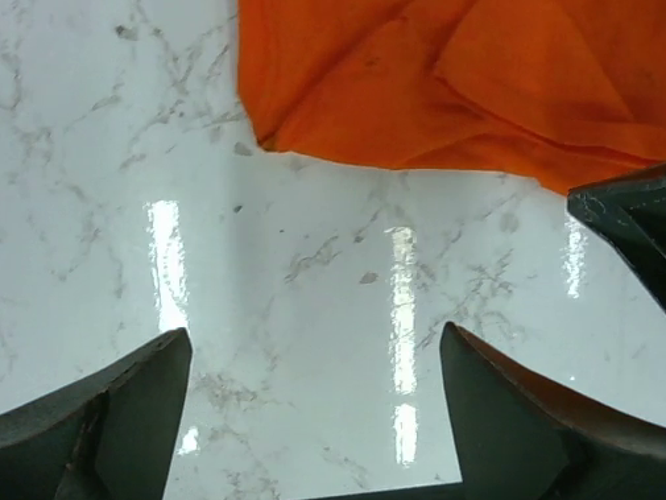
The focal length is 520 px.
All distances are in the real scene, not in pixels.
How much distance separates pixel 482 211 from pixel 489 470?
0.229 meters

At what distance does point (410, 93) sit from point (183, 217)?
145 millimetres

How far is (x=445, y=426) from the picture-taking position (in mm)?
327

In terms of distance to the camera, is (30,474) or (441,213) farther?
(441,213)

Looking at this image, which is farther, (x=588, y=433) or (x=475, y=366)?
(x=475, y=366)

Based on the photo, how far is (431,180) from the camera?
1.020 ft

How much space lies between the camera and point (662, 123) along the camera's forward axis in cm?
32.6

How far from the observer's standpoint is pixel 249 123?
0.960 feet

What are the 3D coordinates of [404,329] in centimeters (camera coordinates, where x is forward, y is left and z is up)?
(31.7, -4.3, -4.9)

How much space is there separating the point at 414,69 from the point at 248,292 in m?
0.156

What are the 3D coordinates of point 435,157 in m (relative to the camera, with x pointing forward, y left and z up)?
(0.304, -0.059, 0.053)

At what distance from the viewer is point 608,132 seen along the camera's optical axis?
29.3 cm

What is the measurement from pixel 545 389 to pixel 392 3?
25.2 cm

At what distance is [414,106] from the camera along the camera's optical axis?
29.5 cm

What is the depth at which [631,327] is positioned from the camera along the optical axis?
1.115 ft

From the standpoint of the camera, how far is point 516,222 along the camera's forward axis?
12.64 inches

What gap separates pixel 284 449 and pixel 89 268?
0.158 meters

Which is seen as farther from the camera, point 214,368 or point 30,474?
point 214,368

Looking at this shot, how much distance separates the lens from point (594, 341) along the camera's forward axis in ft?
1.105

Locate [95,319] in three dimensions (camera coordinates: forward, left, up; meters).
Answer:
(0.290, 0.136, -0.040)

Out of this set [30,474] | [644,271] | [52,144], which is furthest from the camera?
[52,144]

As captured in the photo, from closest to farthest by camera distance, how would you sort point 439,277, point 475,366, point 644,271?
point 475,366
point 644,271
point 439,277

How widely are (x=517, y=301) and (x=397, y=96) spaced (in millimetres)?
146
